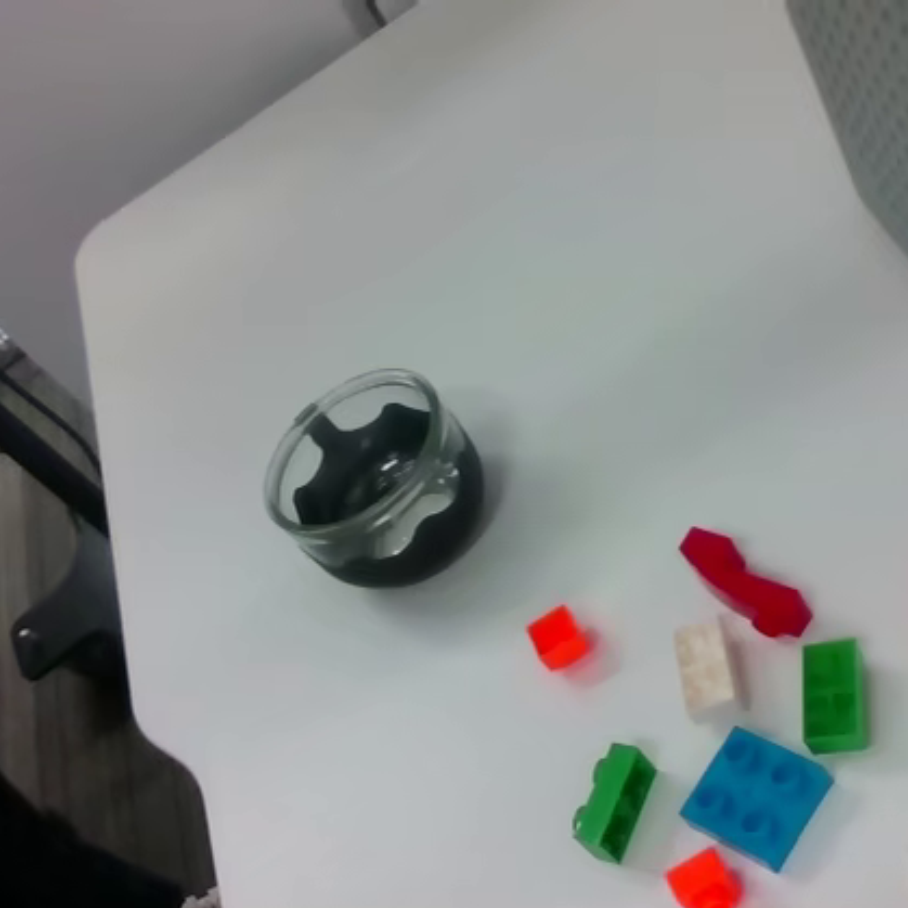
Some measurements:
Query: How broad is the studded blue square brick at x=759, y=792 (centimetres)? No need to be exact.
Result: roughly 3 cm
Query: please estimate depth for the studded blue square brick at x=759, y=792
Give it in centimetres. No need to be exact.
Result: roughly 36 cm
